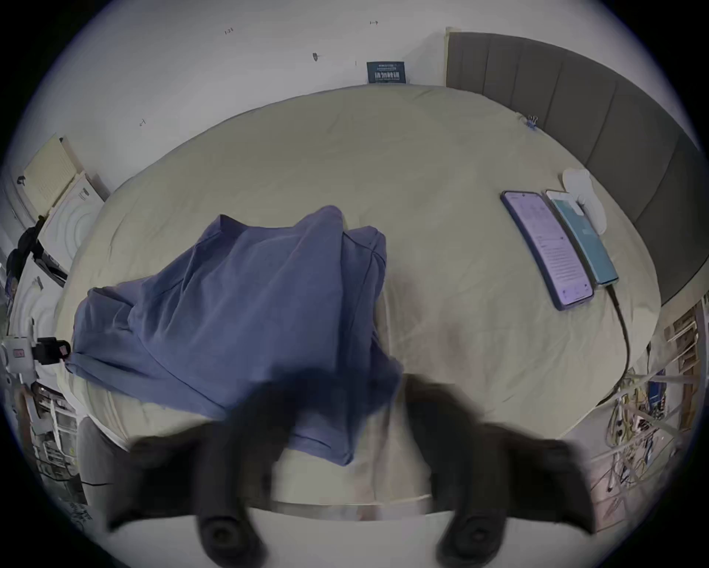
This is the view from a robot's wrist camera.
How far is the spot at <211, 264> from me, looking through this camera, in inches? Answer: About 6.3 in.
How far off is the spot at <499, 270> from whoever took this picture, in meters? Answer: About 0.164 m.
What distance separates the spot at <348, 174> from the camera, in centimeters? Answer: About 24.2 cm.
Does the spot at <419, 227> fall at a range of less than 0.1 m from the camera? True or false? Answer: False.
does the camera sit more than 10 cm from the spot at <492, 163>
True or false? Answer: True.
